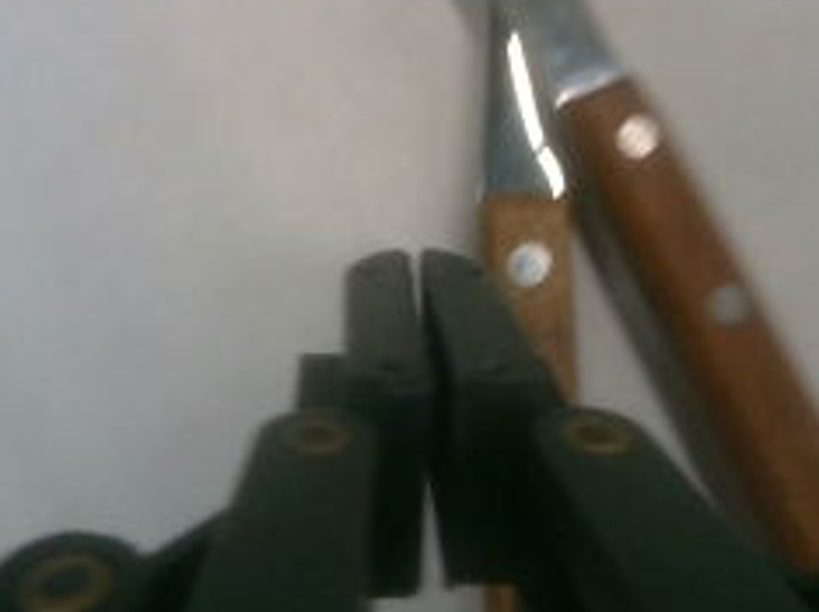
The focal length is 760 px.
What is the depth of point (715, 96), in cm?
12.4
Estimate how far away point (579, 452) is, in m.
0.065
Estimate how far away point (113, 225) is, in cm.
13.2
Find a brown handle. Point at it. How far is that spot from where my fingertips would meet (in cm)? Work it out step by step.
Where the fingertips would meet: at (405, 303), depth ≈ 11.2 cm
Brown handle: at (785, 459), depth ≈ 10.3 cm
Forward = object depth - fingertip depth = 10.3 - 11.2 = -0.9 cm
Right of the fingertips ≈ 5.1 cm
Down from the fingertips ≈ 2.1 cm
Distance = √(forward² + right² + down²) = √((-0.9)² + 5.1² + 2.1²) = 5.6 cm
